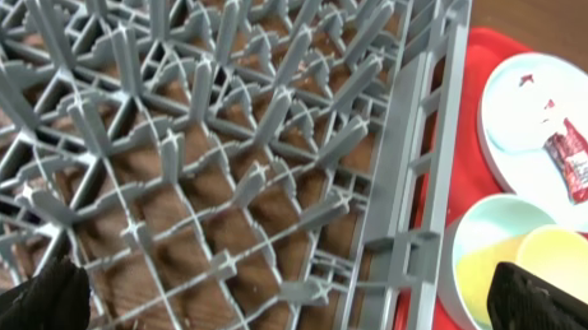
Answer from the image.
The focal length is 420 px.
**Question:** How far ahead along the tool axis is the plate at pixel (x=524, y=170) from the TCP?
**Answer:** 269 millimeters

**Question:** what's the side-to-side gap from the fingers to the plate
**Answer:** 225 millimeters right

